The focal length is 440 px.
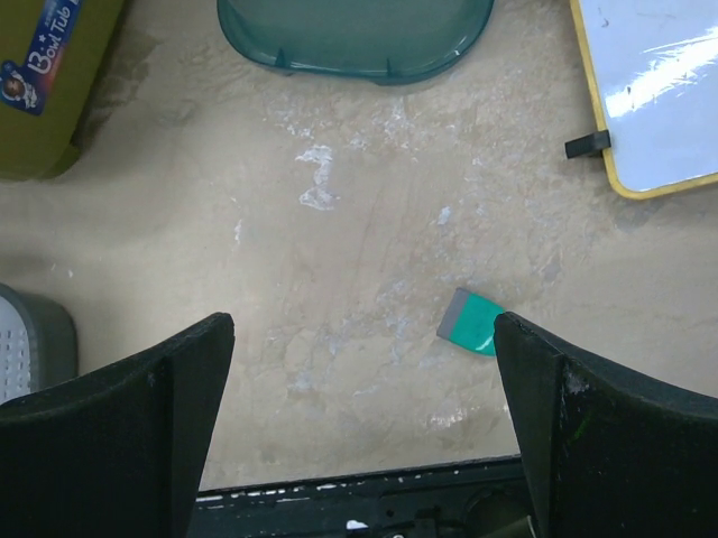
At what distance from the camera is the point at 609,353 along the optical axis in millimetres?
347

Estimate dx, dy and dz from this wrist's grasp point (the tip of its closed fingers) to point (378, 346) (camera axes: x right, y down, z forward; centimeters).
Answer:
(1.2, 4.6, 23.3)

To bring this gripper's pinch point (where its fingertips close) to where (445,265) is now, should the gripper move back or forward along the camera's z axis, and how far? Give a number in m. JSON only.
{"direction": "forward", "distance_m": 0.222}

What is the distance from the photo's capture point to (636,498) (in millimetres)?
72

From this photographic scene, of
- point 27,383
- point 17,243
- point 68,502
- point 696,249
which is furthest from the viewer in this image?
point 17,243

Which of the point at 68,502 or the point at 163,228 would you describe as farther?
the point at 163,228

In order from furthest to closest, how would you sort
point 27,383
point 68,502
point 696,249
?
1. point 27,383
2. point 696,249
3. point 68,502

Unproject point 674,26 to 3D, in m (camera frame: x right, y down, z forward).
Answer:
(0.204, -0.165, 0.288)

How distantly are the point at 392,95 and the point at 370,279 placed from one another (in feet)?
0.53

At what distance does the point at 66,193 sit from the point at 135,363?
0.44m

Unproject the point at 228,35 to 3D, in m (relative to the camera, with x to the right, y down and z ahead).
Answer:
(-0.127, -0.220, 0.401)

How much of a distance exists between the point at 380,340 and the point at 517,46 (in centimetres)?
27.1

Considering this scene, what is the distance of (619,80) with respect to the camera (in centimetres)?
31.3

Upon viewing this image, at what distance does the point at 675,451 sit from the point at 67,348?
0.49m

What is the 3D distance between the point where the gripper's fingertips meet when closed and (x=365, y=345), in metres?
0.24

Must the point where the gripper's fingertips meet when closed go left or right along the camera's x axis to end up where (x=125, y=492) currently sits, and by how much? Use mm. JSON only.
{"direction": "left", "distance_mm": 45}

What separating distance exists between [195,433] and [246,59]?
38.3 centimetres

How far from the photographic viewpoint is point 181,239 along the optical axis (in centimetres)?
41.8

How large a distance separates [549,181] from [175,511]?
345 millimetres

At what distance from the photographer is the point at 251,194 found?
1.327ft

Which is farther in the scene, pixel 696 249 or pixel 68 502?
pixel 696 249

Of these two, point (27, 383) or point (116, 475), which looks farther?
point (27, 383)

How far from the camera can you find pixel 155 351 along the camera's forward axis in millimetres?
106

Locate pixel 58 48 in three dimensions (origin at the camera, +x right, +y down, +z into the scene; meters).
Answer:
(-0.257, -0.189, 0.363)

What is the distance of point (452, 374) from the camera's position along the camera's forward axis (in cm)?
37.1

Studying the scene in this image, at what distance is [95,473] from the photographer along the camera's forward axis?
0.244 ft

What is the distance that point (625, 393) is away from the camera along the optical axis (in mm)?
79
